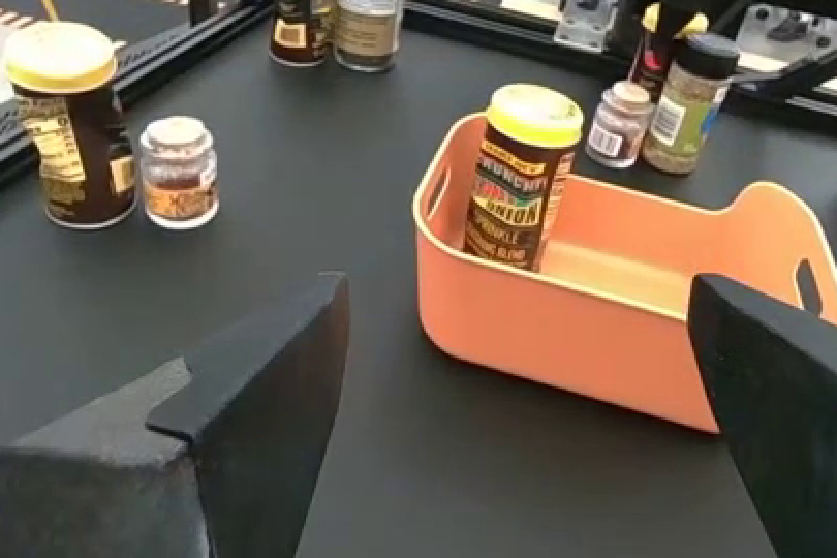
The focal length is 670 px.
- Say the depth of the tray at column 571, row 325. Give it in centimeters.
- Estimated at 29.6 centimeters.
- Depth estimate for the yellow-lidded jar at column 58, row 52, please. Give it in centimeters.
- About 33.6 centimeters from the camera.
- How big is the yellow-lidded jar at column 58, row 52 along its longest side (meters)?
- 0.113 meters or so.
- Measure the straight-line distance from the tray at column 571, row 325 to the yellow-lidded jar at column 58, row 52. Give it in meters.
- About 0.286 meters.
